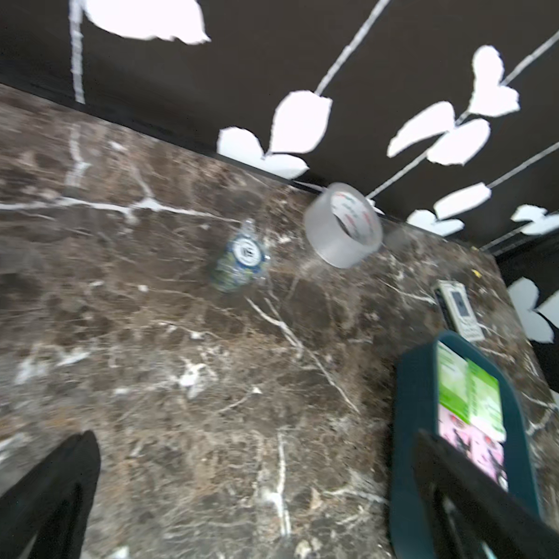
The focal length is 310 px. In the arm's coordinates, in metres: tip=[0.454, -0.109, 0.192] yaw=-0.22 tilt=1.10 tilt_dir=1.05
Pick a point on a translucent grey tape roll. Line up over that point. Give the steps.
Translucent grey tape roll: pixel (335, 222)
Going straight down, the gripper lands at: (139, 463)
Error right in the image ~ 0.177 m
Error up in the image ~ 0.241 m
Image right, in the arm's axes = (cos(yaw), sin(yaw)) = (cos(-0.22), sin(-0.22)) = (0.976, -0.218)
Image up, in the arm's axes = (-sin(yaw), cos(yaw)) = (0.218, 0.976)
Move = error right * image right + error up * image up = 0.177 * (0.976, -0.218) + 0.241 * (0.218, 0.976) = (0.225, 0.197) m
New position = tip + move = (0.454, -0.109) + (0.225, 0.197) = (0.679, 0.088) m
Distance to move = sqrt(0.225**2 + 0.197**2) = 0.299 m
Lined up before moving (within 0.02 m)? 0.299 >= 0.02, so no
